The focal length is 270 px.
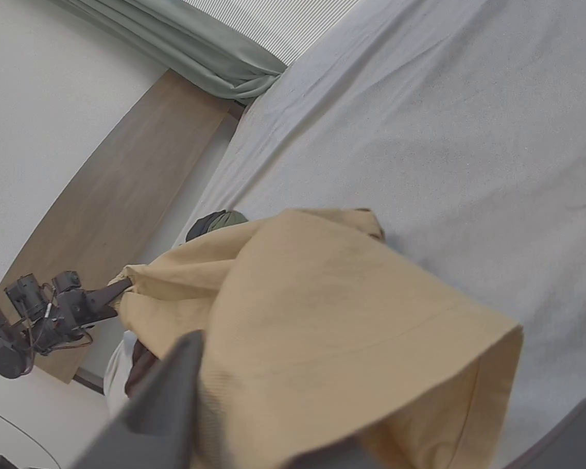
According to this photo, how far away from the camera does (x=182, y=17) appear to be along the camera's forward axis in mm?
866

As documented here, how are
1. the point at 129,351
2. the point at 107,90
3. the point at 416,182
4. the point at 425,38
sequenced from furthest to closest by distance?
1. the point at 107,90
2. the point at 129,351
3. the point at 425,38
4. the point at 416,182

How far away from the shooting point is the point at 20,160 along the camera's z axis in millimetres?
658

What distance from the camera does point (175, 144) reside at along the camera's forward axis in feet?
3.463

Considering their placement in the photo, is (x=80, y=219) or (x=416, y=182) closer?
(x=416, y=182)

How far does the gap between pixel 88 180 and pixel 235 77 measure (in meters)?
0.824

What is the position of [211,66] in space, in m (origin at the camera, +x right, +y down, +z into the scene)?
(-0.356, -0.790, 1.060)

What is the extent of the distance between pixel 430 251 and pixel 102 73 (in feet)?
4.750

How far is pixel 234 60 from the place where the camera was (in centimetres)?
105.2

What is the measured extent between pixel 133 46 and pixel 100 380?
1535 mm

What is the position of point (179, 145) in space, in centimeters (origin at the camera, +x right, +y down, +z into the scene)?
(-49.6, -39.4, 106.8)

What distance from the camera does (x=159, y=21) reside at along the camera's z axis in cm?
86.9

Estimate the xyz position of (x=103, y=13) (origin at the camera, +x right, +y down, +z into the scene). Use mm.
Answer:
(-865, -1066, 788)

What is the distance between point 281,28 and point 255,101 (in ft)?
1.237

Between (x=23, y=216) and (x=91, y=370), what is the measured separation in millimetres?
626

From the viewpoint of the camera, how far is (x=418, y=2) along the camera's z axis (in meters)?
0.400

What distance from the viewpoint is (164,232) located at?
1.004m

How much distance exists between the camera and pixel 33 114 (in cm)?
69.4

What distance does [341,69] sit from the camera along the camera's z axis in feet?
1.801

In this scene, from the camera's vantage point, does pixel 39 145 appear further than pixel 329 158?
Yes

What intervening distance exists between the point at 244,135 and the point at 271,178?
21.31 inches

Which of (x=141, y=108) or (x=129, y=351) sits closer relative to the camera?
(x=129, y=351)

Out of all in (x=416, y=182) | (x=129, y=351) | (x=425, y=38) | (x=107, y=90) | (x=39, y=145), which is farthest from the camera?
(x=107, y=90)
